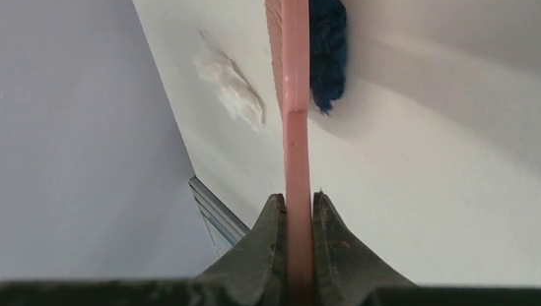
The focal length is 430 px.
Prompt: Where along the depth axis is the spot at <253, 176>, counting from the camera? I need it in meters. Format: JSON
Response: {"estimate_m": 0.420}

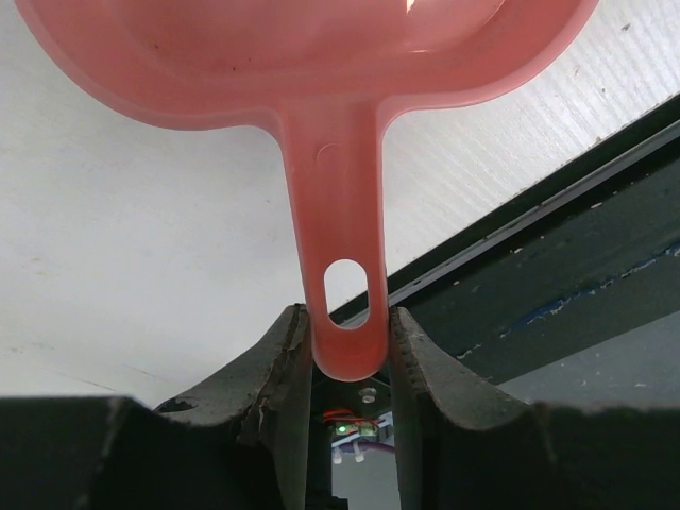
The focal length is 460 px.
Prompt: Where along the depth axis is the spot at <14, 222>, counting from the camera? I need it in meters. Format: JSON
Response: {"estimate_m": 0.223}

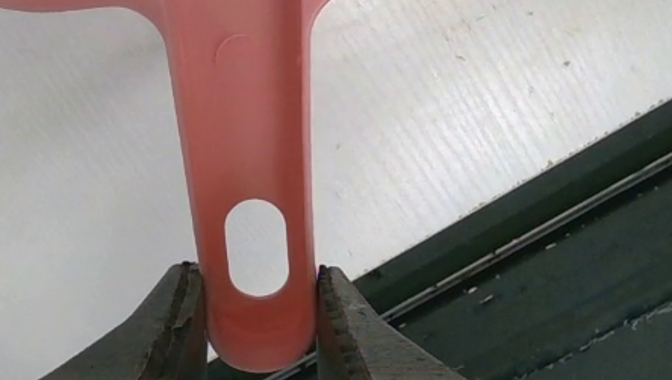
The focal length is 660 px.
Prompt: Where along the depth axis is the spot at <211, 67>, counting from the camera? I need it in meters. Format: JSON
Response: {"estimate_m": 0.120}

